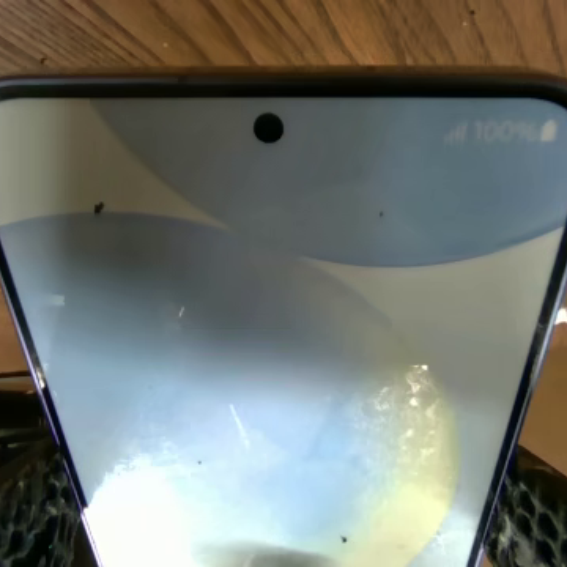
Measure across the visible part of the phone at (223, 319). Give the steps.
Physical size ≈ 7.6 cm
Endpoints: (14, 319), (555, 319)
Size in the image = 555 - 14 = 541 px
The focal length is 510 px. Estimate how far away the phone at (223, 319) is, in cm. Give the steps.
Depth = focal length × physical size / size in the image = 510 × 7.6 / 541 = 7.2 cm
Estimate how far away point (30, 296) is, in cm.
7.2
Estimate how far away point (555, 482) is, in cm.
7.4
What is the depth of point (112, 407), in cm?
8.1
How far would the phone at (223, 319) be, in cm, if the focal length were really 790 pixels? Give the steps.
Depth = focal length × physical size / size in the image = 790 × 7.6 / 541 = 11.1 cm
